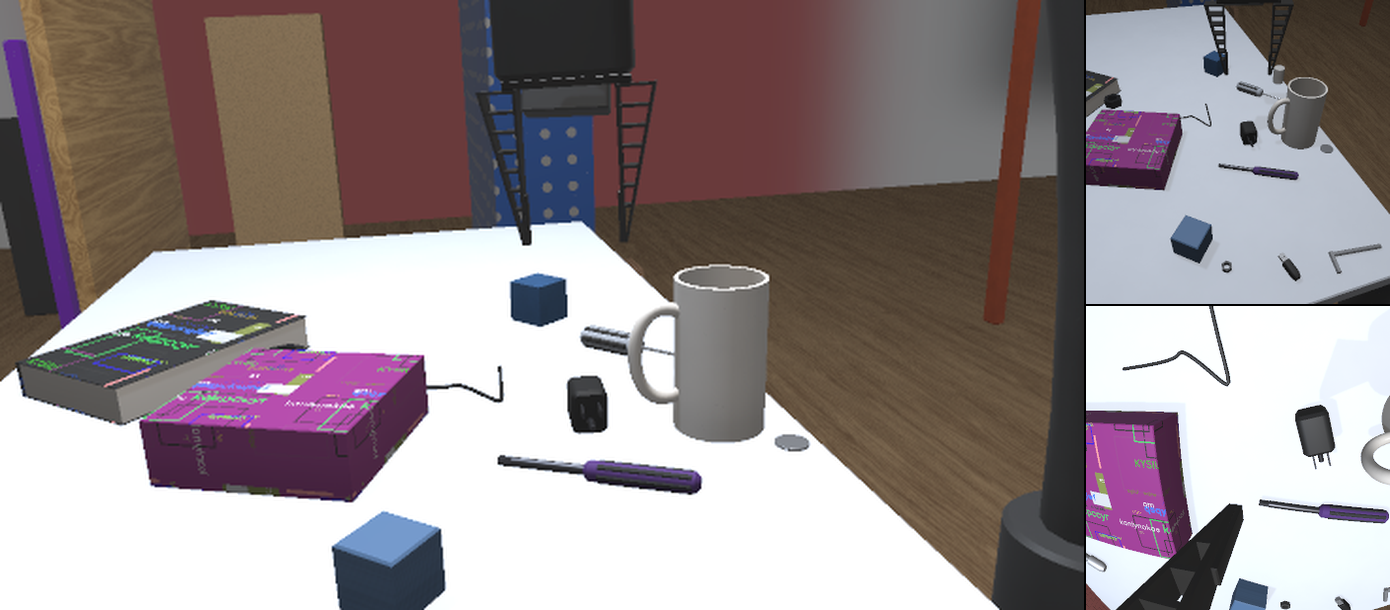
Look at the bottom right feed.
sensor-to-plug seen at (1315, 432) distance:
19.0 centimetres
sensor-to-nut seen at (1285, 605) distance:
32.6 centimetres
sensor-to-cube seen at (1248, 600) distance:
28.7 centimetres
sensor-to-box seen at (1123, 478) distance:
22.8 centimetres
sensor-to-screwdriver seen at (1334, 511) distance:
23.7 centimetres
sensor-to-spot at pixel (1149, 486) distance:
22.4 centimetres
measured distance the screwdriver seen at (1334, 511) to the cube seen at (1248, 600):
15.9 centimetres
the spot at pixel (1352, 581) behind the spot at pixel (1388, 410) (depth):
10.0 centimetres
